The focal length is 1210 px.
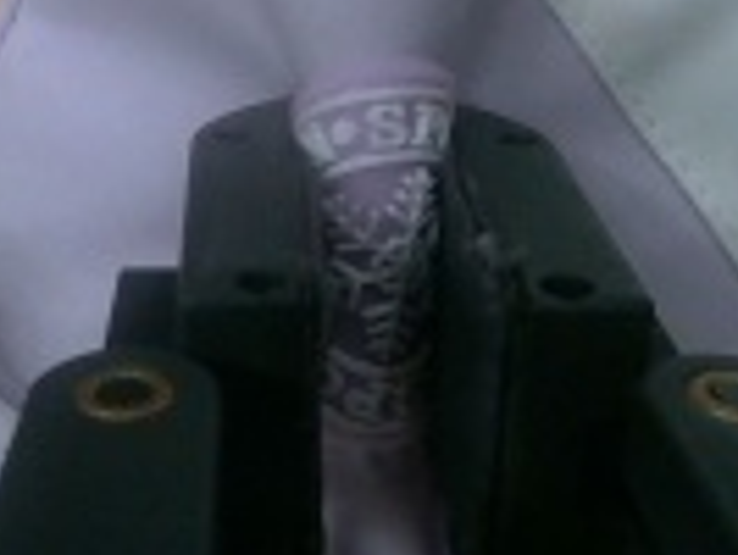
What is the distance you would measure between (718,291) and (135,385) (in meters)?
0.065

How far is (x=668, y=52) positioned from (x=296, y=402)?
0.054 metres

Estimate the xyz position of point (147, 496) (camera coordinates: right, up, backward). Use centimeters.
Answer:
(-1.1, -1.1, -6.2)

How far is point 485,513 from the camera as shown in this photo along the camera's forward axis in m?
0.080

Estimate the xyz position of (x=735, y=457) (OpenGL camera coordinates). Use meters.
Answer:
(0.019, -0.009, -0.068)

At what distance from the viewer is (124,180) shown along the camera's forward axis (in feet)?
0.422

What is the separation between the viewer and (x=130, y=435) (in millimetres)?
67

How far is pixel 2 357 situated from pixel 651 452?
88 mm

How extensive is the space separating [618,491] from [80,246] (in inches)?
2.96

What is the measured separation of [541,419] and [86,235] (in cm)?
7.2

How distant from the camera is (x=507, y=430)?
7.7 cm

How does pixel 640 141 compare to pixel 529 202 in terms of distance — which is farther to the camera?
pixel 640 141

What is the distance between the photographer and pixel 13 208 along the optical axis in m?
0.135

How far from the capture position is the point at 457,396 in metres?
0.088

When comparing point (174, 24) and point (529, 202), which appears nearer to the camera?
point (529, 202)

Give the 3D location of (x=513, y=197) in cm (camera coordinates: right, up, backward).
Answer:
(1.0, 0.6, -8.8)

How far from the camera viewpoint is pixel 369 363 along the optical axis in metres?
0.096

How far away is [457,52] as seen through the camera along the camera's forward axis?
10.5cm

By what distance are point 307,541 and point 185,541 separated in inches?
0.88

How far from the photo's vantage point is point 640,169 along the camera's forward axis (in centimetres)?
11.3
